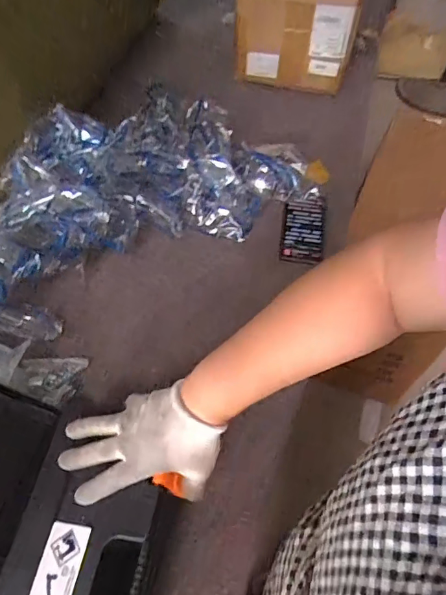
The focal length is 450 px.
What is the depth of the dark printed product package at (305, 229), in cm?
76.6
